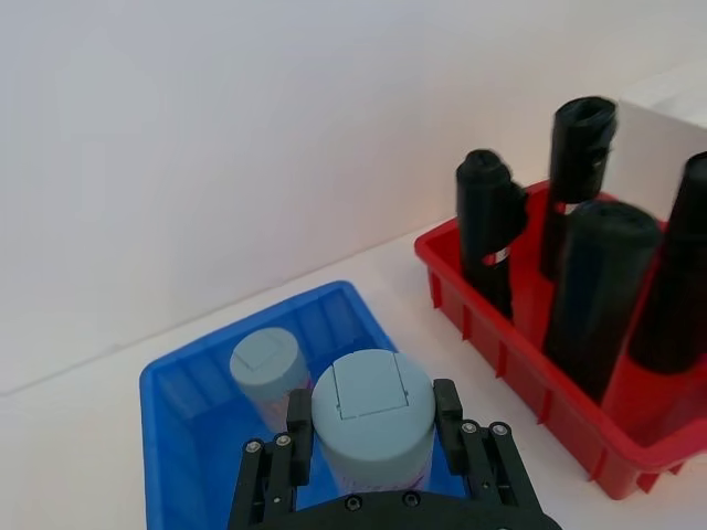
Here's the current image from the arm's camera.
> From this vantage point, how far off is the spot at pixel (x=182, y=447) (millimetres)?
310 mm
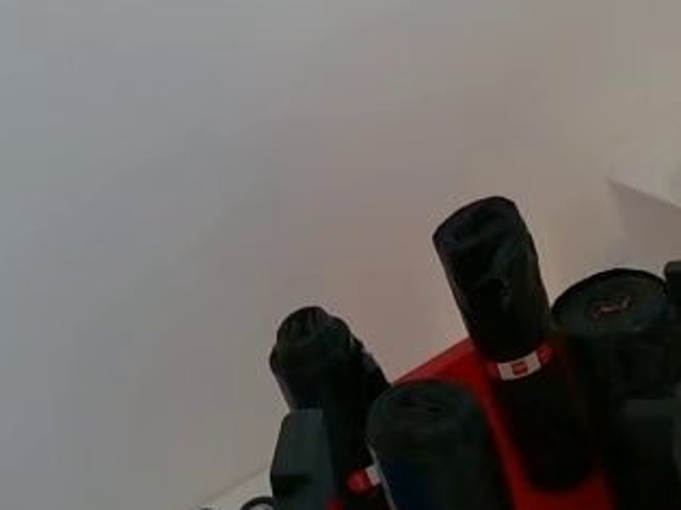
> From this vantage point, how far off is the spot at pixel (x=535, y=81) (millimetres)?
567 mm
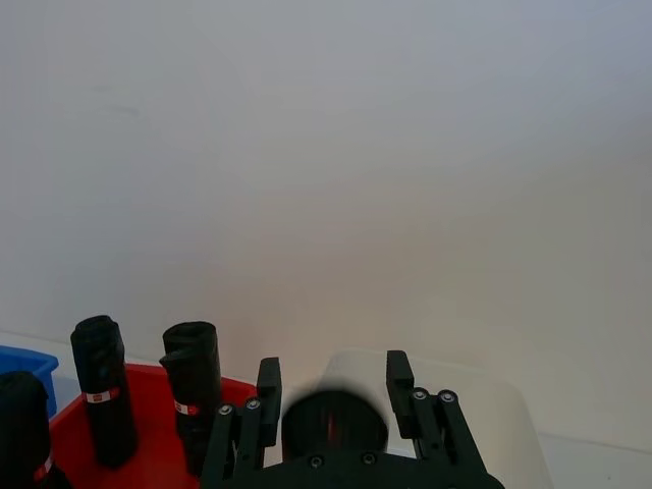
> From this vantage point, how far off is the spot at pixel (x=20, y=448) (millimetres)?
285 mm
